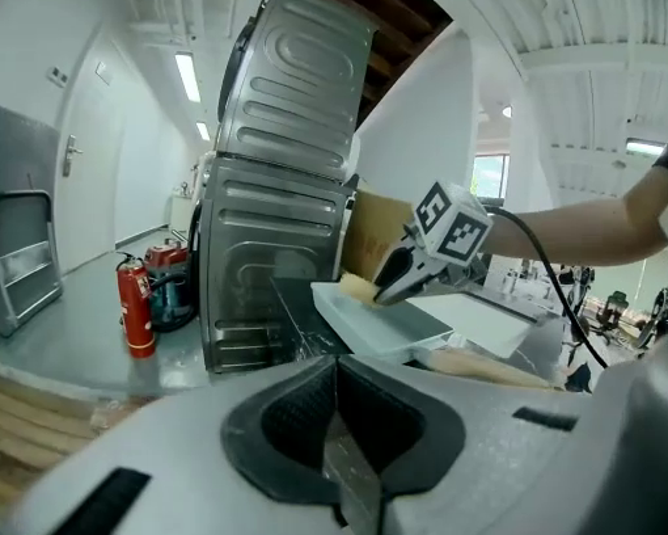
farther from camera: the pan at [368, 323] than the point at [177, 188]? No
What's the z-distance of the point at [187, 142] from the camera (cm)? 342.8 centimeters
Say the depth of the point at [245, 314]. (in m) 0.727 meters
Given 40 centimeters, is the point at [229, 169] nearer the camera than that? No
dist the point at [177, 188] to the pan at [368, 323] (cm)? 506.6 centimeters
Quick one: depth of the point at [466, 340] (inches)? 12.4 inches
